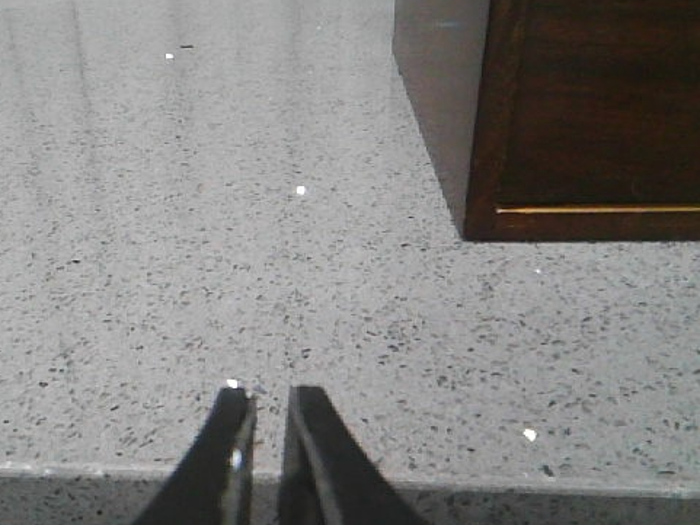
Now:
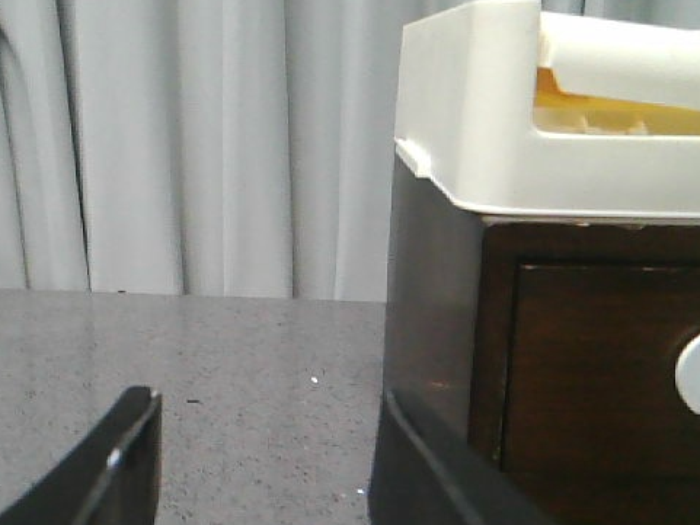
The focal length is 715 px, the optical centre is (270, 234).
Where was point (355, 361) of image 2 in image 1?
[363, 14]
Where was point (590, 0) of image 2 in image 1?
out of view
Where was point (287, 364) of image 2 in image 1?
[288, 19]
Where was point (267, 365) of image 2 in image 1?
[266, 20]
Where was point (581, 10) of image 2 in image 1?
out of view
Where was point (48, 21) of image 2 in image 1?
out of view
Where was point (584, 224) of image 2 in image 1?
out of view
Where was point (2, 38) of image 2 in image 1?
out of view
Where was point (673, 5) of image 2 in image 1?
out of view
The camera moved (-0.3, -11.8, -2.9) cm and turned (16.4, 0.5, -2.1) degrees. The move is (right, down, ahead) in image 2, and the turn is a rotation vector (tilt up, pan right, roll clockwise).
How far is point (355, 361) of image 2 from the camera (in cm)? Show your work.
Match in image 1: (363, 14)
Lens distortion: small
Corrected for the turn = (363, 14) rotated by (-16.4, -0.5, 2.1) degrees = (357, 229)
Shift in y = 229 - 361 = -132 px
Pixels from centre = 229 - 234 = -5 px
Depth = (focal length * move down - pixels from centre * move ahead) / shift = (715 * (-11.8) - (-5) * (-2.9)) / (-132) = (-8437 - 14.5) / (-132) = -8451.5 / (-132) = 64.0 cm
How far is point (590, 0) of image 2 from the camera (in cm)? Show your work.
Match in image 1: out of view, so can't triangulate
Depth ≈ 70.1 cm
